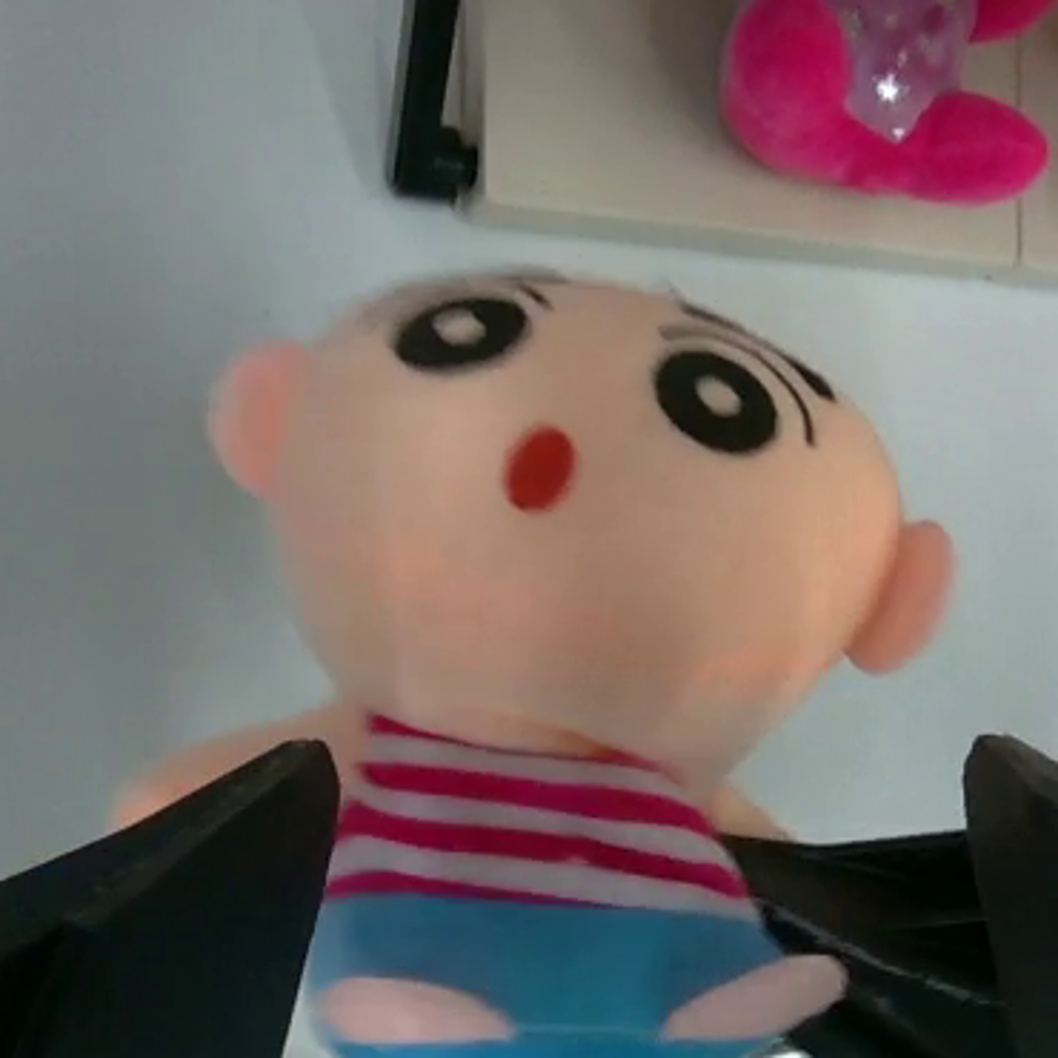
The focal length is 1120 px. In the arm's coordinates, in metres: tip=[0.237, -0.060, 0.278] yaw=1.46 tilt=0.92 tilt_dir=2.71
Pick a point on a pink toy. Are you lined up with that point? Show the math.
Pink toy: at (847, 44)
Going straight down, the gripper lands at: (555, 738)
Gap right in the image ≈ 0.141 m
Gap up in the image ≈ 0.204 m
Image right, in the arm's axes = (cos(yaw), sin(yaw)) = (cos(1.46), sin(1.46)) = (0.111, 0.994)
Image up, in the arm's axes = (-sin(yaw), cos(yaw)) = (-0.994, 0.111)
Move = gap right × image right + gap up × image up = 0.141 × (0.111, 0.994) + 0.204 × (-0.994, 0.111) = (-0.187, 0.163) m
Target = tip + move = (0.237, -0.060) + (-0.187, 0.163) = (0.050, 0.103) m
Length of the move = √((-0.187)² + 0.163²) = 0.248 m
Lined up (within 0.02 m)? 0.248 ≥ 0.02, so no
